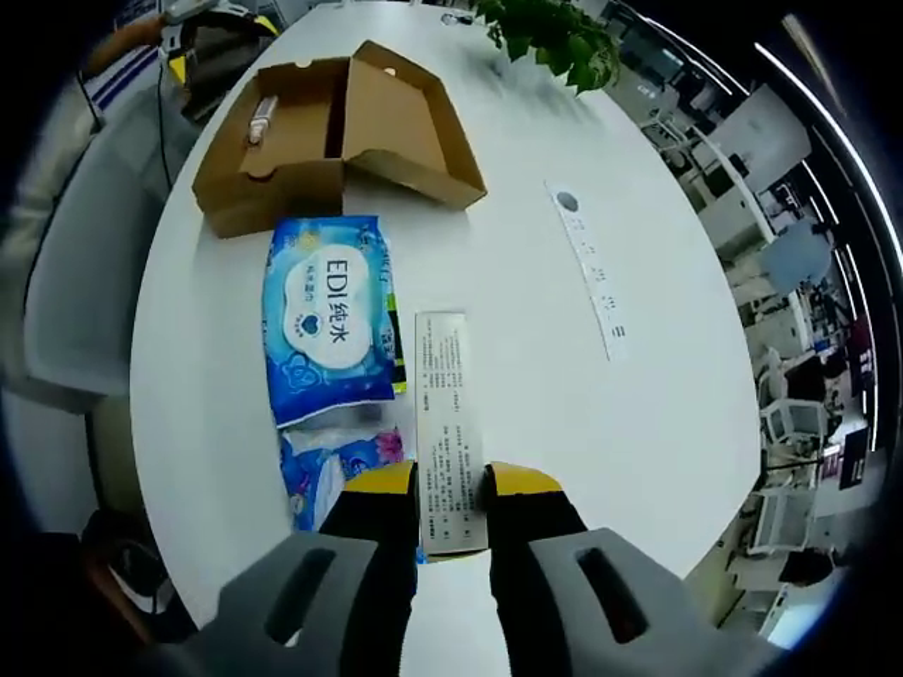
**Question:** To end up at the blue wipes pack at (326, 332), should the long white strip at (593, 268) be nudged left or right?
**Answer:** left

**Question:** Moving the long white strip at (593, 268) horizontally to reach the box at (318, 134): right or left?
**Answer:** left

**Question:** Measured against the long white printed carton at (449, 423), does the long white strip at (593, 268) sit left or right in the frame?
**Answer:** right

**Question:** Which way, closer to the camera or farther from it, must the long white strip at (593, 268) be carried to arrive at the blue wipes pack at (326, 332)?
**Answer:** closer

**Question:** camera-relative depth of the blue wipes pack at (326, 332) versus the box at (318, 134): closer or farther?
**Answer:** closer

